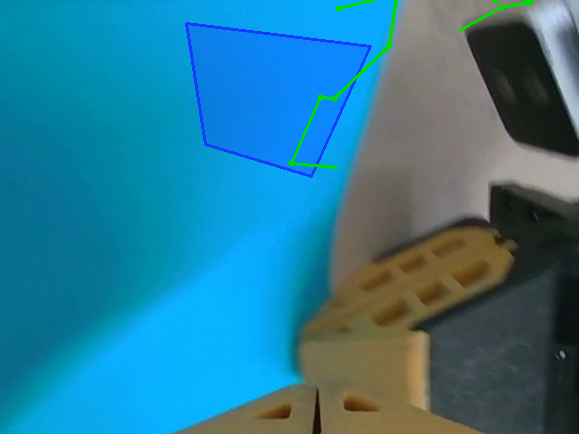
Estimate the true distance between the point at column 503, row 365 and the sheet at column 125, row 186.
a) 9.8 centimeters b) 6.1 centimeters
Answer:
a)
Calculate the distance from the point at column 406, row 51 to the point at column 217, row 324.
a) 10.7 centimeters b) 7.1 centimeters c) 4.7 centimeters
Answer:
a)
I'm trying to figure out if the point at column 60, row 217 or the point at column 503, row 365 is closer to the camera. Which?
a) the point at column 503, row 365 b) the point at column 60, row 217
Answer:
b)
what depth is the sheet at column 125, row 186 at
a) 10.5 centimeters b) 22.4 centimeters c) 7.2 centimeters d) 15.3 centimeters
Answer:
a)
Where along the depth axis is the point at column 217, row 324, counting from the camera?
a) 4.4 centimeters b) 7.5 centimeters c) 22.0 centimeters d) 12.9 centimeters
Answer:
d)
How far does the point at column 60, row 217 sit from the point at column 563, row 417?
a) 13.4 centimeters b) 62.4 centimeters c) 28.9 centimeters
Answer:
a)
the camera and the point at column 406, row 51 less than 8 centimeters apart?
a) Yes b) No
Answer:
b)
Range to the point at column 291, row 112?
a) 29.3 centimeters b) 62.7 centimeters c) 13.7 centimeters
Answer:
c)
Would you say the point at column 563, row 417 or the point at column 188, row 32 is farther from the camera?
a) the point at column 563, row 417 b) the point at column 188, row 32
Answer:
a)
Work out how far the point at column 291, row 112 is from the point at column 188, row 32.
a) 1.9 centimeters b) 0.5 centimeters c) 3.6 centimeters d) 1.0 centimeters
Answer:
c)
